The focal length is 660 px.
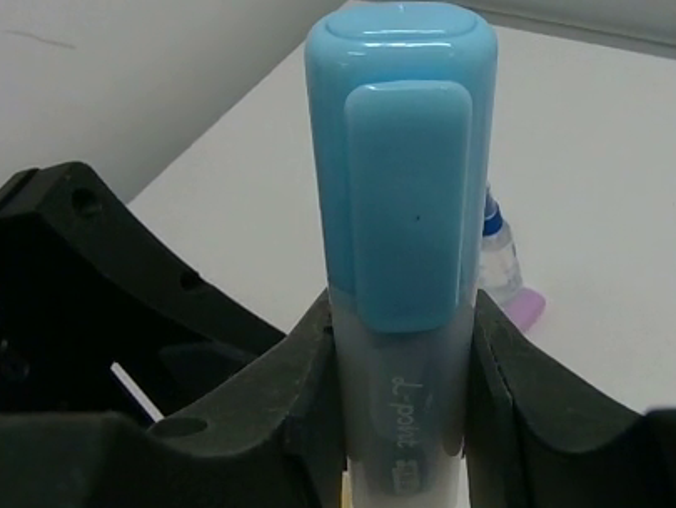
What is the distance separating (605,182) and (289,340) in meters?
0.520

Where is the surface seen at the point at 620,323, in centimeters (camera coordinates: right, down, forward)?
(21.3, 5.3, 48.0)

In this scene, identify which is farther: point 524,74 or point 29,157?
point 29,157

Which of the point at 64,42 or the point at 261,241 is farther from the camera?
the point at 64,42

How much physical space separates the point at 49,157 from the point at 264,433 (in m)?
0.791

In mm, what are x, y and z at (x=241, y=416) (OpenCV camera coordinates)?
(-11, 19, 81)

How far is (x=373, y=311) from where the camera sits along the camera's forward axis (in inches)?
3.95

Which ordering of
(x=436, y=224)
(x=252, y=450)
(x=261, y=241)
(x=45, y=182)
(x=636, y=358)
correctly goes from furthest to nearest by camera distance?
(x=261, y=241)
(x=636, y=358)
(x=45, y=182)
(x=436, y=224)
(x=252, y=450)

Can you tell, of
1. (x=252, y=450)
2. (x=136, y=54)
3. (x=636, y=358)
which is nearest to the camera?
(x=252, y=450)

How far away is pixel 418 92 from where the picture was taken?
0.242 feet

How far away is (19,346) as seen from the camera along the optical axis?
15.0cm

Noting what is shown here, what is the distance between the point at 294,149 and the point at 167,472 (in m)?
0.700

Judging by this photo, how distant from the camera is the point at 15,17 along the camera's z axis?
69.9 cm

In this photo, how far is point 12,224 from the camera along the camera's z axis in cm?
15.3

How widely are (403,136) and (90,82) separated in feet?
2.572

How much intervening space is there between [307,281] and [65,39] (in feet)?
1.316

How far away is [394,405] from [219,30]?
0.840 metres

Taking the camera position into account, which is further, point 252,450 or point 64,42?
point 64,42

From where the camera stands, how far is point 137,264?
0.540 ft

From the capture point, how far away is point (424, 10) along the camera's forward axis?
79 mm

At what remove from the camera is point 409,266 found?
0.306 ft

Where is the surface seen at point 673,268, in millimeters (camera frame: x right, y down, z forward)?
(264, 12, 491)

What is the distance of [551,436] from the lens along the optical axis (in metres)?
0.067
